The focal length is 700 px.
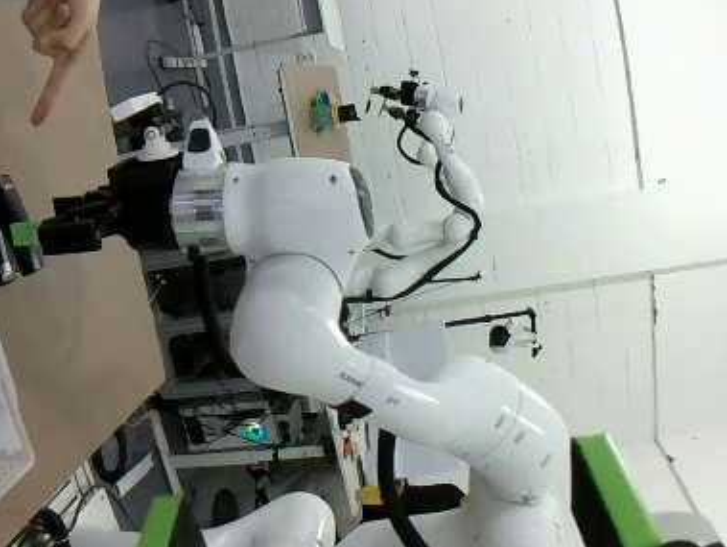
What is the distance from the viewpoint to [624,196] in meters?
4.12

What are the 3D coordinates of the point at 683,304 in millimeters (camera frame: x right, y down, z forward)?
(2090, 196, 4223)

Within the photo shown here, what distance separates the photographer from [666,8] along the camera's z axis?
3794mm

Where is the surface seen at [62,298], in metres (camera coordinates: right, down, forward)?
(-0.380, 0.031, 0.824)

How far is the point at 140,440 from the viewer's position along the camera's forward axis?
265.3cm

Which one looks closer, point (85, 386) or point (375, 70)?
point (85, 386)

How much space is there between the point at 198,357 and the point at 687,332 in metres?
3.13

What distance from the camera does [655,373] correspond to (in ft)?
14.33

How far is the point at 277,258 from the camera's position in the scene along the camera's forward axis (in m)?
0.63

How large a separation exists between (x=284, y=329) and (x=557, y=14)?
12.797 ft

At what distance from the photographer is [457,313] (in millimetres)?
4484

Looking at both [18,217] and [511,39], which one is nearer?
[18,217]

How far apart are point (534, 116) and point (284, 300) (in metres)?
3.80

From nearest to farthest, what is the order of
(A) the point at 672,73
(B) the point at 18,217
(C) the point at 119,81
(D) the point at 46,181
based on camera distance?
(B) the point at 18,217 < (D) the point at 46,181 < (C) the point at 119,81 < (A) the point at 672,73

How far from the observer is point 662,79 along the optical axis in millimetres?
3910

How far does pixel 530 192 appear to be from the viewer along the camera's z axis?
4.22 metres

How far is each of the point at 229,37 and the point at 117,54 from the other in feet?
5.21

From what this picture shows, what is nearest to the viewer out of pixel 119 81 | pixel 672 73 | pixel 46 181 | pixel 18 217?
pixel 18 217

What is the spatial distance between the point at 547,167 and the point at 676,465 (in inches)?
83.32

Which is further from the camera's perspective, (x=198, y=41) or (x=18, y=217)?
(x=198, y=41)

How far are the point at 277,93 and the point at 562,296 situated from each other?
7.445 ft

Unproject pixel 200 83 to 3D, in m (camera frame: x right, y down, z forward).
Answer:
(-0.939, -1.096, 3.847)

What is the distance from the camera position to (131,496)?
2483mm
